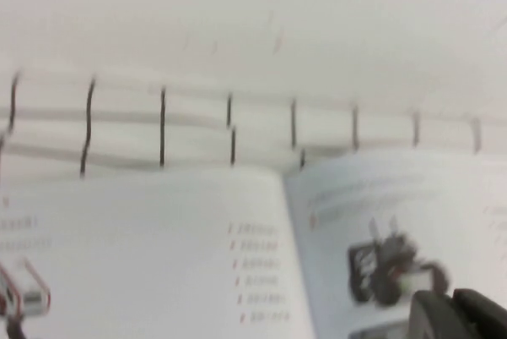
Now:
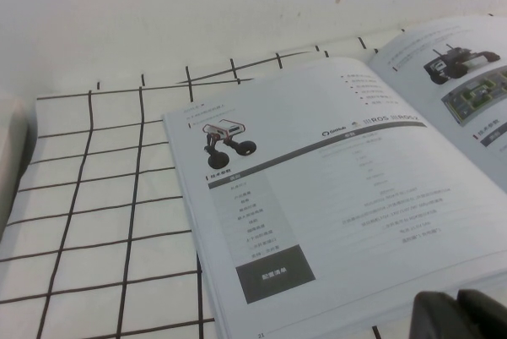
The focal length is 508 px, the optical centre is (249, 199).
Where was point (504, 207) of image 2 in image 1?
out of view
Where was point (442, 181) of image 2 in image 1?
out of view
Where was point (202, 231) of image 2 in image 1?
out of view
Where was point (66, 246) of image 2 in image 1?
out of view
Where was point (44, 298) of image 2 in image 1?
out of view
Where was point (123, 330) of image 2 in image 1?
out of view
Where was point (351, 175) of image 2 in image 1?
out of view
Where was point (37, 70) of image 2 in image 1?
out of view
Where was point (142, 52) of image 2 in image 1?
out of view
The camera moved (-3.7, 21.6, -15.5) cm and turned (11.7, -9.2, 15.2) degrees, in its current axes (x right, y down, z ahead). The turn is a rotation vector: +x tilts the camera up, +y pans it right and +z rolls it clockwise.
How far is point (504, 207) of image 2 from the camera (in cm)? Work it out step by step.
Same point in image 1: out of view, so can't triangulate
Estimated depth: about 34.1 cm
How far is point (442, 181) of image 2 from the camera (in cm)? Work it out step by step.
Same point in image 1: out of view, so can't triangulate
Estimated depth: about 36.4 cm
